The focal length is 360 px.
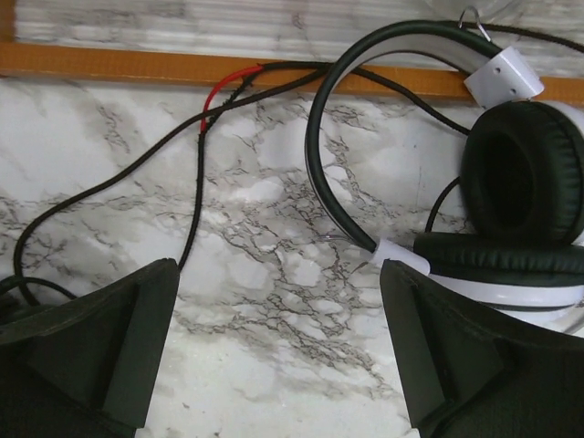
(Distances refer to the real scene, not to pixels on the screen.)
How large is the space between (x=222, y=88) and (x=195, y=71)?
2.2 centimetres

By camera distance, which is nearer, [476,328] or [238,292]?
[476,328]

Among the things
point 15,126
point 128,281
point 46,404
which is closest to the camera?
point 46,404

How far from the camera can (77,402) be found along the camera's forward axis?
8.0 cm

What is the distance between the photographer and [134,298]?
4.28 inches

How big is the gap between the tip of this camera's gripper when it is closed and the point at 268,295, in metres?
0.14

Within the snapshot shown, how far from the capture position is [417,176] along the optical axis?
284 mm

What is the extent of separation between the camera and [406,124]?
28.2 cm

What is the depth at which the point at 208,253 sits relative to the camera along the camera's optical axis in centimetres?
27.6

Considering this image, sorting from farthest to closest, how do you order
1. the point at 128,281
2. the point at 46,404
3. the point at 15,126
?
the point at 15,126
the point at 128,281
the point at 46,404

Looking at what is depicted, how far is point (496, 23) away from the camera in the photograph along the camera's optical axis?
0.28 m

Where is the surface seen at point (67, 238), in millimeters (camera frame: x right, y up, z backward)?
(-173, -12, -269)

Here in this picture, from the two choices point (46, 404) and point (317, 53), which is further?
point (317, 53)

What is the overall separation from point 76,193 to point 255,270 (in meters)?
0.15

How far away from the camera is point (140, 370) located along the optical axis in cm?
11.4

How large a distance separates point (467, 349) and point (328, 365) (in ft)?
0.74

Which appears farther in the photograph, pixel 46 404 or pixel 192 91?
pixel 192 91

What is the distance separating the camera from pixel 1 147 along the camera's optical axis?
0.866 feet

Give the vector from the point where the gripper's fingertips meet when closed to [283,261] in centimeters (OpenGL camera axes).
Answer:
(-0.2, -1.1, -13.0)

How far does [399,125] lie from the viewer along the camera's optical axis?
282 millimetres

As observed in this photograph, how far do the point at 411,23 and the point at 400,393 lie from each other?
0.889 feet

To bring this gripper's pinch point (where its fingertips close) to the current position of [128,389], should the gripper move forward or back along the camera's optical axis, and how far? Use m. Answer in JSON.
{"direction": "back", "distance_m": 0.045}

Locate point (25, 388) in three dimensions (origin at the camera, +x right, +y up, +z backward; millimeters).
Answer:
(-49, -30, -64)

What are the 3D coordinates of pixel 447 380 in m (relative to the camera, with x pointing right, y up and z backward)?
(0.037, -0.039, -0.087)

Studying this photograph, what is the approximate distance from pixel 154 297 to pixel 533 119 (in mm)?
218

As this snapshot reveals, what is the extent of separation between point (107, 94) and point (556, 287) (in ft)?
1.05

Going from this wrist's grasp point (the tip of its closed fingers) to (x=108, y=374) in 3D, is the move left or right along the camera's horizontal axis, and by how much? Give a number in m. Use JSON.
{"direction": "left", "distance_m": 0.043}
